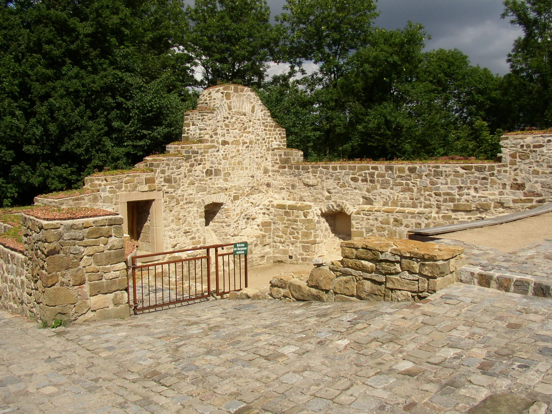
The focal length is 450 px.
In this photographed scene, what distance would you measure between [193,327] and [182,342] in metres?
0.75

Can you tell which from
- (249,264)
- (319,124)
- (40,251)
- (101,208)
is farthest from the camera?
(319,124)

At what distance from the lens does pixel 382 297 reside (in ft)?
19.4

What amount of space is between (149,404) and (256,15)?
28614mm

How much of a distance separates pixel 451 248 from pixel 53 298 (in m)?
5.56

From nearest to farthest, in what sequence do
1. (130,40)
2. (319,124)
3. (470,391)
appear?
1. (470,391)
2. (130,40)
3. (319,124)

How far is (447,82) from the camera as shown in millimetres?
29438

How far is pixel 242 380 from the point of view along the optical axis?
4094 mm

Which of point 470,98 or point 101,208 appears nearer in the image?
point 101,208

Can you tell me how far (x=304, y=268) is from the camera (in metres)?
14.1

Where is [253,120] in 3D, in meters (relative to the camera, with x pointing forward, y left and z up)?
(15.09, 0.75, 2.87)

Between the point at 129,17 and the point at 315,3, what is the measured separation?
10652 millimetres

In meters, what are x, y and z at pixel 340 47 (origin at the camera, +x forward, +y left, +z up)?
(26.19, -3.73, 9.18)

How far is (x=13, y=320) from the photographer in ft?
24.9

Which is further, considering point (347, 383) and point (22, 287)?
point (22, 287)

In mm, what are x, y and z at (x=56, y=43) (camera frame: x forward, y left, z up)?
(15906, 7701, 5741)

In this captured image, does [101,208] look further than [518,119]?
No

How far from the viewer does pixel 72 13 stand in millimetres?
17219

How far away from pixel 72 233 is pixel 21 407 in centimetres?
301

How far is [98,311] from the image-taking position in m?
6.86

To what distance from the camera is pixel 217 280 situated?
30.4 feet

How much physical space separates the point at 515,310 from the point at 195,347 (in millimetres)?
3456

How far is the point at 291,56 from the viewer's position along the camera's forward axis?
2706cm
